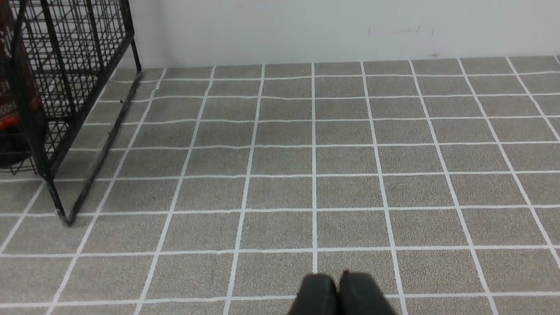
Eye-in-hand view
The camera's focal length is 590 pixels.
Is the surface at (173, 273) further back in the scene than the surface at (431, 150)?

no

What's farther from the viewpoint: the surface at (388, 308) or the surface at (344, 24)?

the surface at (344, 24)

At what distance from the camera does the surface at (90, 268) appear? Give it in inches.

14.0 inches

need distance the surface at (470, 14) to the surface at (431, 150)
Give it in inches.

6.9 inches

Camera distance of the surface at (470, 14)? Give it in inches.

21.4 inches

